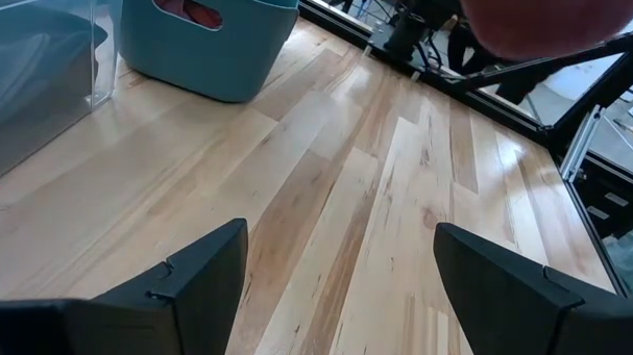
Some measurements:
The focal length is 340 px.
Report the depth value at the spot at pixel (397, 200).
37.0 centimeters
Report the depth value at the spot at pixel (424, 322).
26.8 centimeters
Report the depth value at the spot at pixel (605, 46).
57.4 centimeters
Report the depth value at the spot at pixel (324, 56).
59.0 centimeters
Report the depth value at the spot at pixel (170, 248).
23.4 centimeters
